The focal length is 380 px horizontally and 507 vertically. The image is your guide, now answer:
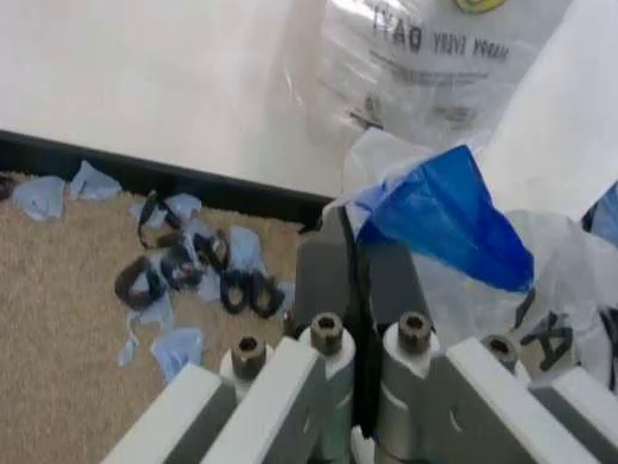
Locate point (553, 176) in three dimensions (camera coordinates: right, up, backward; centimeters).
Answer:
(43.0, 7.2, -66.5)

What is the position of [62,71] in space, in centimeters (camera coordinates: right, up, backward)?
(-28.2, 13.7, -43.7)

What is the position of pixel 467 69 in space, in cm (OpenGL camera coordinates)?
(17.8, 13.7, -42.9)

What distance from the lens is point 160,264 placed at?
515 mm

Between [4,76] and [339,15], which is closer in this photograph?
[339,15]

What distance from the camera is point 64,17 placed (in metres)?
0.401

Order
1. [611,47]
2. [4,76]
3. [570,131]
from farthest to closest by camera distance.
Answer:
[570,131] → [611,47] → [4,76]

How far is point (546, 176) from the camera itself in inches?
26.08

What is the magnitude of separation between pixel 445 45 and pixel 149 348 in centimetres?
42.0

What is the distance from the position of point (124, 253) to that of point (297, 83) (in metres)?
0.289

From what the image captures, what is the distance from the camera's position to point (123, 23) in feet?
1.353

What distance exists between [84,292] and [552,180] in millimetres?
744

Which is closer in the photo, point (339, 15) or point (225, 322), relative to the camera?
point (339, 15)

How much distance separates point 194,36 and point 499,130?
446 mm

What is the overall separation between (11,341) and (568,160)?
82.2 centimetres

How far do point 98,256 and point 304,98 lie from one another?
12.16 inches

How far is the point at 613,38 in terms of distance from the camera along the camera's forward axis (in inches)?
20.00

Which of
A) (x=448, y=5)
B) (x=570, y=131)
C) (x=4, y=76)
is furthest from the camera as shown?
(x=570, y=131)

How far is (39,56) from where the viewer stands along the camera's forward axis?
0.422 metres

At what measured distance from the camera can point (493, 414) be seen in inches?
2.47

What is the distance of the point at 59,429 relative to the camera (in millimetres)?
398

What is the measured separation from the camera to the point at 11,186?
495 mm

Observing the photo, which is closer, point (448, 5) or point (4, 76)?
point (448, 5)
